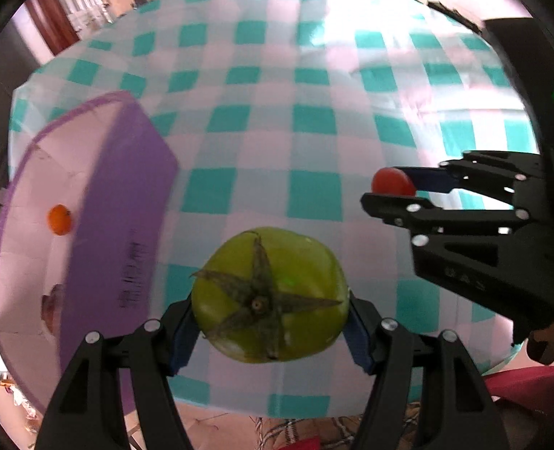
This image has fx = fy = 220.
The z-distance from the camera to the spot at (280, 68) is 309 mm.
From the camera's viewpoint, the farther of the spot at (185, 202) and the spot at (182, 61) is the spot at (182, 61).
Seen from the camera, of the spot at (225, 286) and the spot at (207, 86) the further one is the spot at (207, 86).
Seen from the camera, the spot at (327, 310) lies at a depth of 83 mm.
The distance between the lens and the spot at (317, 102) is 271 mm.
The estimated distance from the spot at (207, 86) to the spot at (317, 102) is 180 mm.
